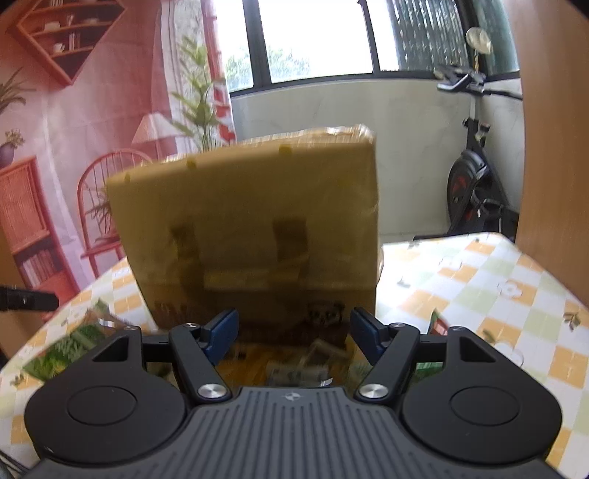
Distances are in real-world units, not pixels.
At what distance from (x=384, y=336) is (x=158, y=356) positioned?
0.265 ft

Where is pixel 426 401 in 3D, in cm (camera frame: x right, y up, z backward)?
(3.0, -3.6, -4.8)

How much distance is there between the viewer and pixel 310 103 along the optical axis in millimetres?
1519

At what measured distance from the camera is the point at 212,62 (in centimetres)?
121.7

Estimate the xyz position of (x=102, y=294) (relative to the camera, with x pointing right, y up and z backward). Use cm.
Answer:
(-39.3, -11.1, -46.1)

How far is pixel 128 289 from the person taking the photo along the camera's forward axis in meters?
0.47

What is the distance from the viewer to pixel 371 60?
1435 millimetres

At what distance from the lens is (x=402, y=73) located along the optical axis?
1414mm

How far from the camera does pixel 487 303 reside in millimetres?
296

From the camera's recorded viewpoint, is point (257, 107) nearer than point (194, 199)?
No

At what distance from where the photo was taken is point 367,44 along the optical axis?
140.9 cm

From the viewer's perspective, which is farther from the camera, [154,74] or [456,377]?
[154,74]

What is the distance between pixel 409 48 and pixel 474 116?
2.703 ft

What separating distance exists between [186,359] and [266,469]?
0.04 metres

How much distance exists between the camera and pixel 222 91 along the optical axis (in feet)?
4.33

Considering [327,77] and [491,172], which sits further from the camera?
[327,77]

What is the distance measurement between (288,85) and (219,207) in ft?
5.43
